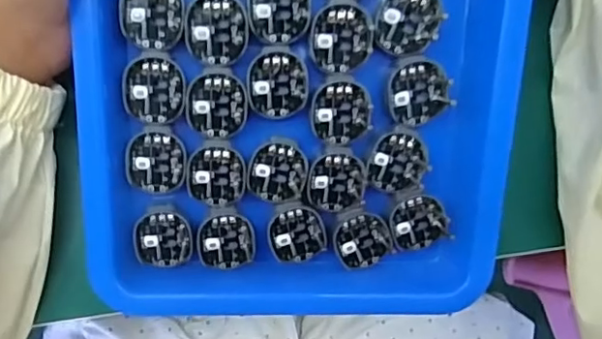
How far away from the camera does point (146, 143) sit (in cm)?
23.8

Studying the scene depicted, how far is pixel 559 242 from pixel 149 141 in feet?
0.644

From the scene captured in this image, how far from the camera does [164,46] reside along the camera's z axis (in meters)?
0.233

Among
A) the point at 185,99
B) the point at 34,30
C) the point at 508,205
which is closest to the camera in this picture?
the point at 34,30

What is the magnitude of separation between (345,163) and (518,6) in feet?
0.295

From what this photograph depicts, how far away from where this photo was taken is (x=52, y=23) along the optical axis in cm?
21.3

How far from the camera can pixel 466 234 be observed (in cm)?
25.1

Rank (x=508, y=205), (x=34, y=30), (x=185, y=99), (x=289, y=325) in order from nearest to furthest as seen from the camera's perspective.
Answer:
(x=34, y=30) → (x=185, y=99) → (x=508, y=205) → (x=289, y=325)

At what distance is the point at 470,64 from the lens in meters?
0.251

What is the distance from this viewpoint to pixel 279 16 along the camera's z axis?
9.35 inches

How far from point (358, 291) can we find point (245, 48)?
4.66 inches

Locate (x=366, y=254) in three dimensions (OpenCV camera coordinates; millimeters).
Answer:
(29, 39, 258)

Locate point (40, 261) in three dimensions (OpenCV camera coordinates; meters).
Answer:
(-0.115, 0.041, 0.239)

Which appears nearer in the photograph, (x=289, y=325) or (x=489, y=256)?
(x=489, y=256)

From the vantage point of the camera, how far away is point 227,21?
236mm

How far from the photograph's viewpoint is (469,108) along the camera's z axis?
24.9 centimetres

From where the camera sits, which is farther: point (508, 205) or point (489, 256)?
point (508, 205)

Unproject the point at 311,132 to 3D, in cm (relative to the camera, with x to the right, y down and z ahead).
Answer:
(0.4, -1.5, 24.6)

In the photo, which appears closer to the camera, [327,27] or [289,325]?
[327,27]

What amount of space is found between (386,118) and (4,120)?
6.07 inches

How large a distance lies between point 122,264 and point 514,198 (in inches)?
7.44

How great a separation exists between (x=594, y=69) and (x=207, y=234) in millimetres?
183

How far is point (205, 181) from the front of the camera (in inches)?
9.62
